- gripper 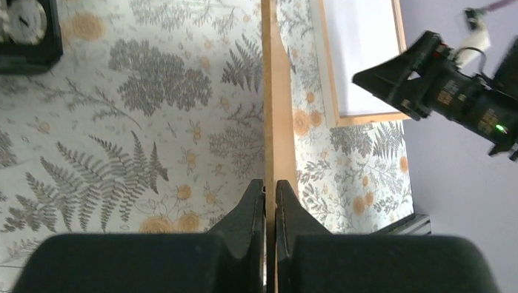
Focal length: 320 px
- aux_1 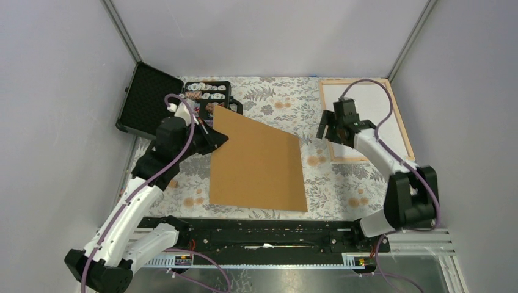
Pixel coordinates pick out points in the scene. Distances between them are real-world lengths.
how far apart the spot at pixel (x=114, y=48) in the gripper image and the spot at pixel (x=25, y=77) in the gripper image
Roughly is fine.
Approximately 9 centimeters
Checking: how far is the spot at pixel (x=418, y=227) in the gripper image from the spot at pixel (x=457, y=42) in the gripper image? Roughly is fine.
Approximately 46 centimeters
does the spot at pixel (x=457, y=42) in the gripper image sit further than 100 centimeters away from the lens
Nope
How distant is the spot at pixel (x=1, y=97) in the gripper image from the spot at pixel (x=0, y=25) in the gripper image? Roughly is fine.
Approximately 7 centimeters
